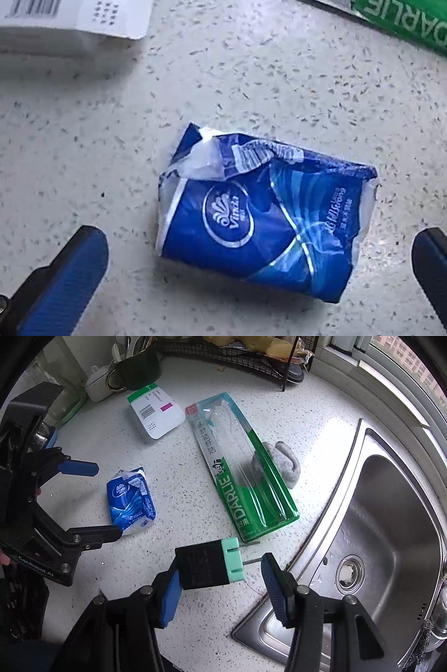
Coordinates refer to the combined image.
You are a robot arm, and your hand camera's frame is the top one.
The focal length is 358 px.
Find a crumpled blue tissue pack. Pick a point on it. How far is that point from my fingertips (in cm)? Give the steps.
Where the fingertips would meet: at (256, 216), depth ≈ 13.1 cm
Crumpled blue tissue pack: at (264, 217), depth ≈ 13.3 cm
Forward = object depth - fingertip depth = 13.3 - 13.1 = 0.2 cm
Right of the fingertips ≈ 0.3 cm
Down from the fingertips ≈ 0.1 cm
Straight-line distance = √(forward² + right² + down²) = √(0.2² + 0.3² + 0.1²) = 0.4 cm
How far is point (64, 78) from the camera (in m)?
0.158
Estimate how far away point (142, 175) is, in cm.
15.2
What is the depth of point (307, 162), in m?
0.142
